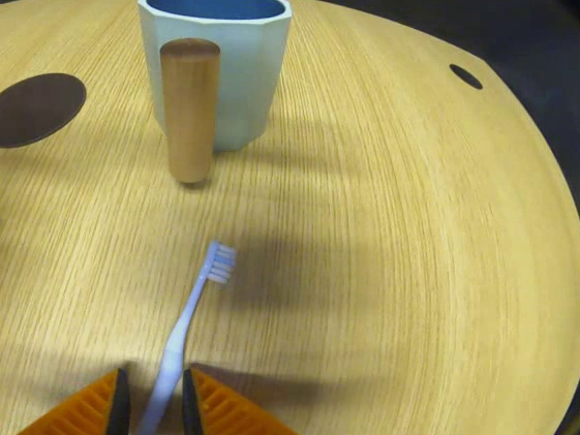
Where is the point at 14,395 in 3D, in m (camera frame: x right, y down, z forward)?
(-0.128, 0.107, 0.102)

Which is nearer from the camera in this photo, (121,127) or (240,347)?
(240,347)

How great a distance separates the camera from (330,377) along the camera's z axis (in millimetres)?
157

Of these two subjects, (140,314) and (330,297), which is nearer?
(140,314)

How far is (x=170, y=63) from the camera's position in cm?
10.6

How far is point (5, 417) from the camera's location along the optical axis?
0.093 m

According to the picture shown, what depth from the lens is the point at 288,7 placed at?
0.143m

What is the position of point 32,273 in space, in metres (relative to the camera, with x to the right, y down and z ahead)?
(-0.136, 0.035, 0.137)

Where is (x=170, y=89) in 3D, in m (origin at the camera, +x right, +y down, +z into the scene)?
(-0.043, -0.059, 0.119)

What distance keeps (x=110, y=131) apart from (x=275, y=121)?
0.390 feet

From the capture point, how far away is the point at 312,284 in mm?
180

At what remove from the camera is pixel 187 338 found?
0.147 m

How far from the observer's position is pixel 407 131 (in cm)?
27.4

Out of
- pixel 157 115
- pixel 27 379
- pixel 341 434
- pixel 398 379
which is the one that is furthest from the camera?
pixel 157 115

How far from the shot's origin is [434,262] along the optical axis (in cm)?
21.2

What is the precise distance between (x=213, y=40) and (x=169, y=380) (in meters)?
0.184

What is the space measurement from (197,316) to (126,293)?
3.9 centimetres

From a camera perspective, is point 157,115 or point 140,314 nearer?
point 140,314

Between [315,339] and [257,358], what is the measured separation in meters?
0.033

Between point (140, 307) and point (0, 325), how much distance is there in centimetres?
8.2

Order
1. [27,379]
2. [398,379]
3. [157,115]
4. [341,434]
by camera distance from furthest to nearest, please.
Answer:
1. [157,115]
2. [398,379]
3. [341,434]
4. [27,379]

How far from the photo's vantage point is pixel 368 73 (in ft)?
1.022
